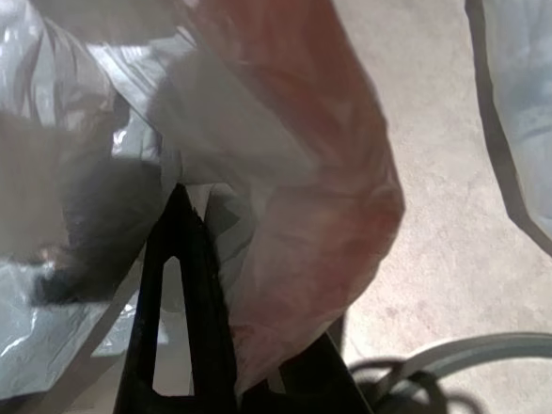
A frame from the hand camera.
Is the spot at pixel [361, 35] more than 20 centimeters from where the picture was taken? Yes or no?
Yes.
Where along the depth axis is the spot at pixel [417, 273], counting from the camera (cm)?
~35.2 centimeters.
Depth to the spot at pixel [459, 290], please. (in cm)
~35.2 centimeters.
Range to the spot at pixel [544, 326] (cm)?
~35.2 centimeters.
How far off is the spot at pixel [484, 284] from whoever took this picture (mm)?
~353 millimeters.
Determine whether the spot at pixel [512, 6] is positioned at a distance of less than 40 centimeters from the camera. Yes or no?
Yes.
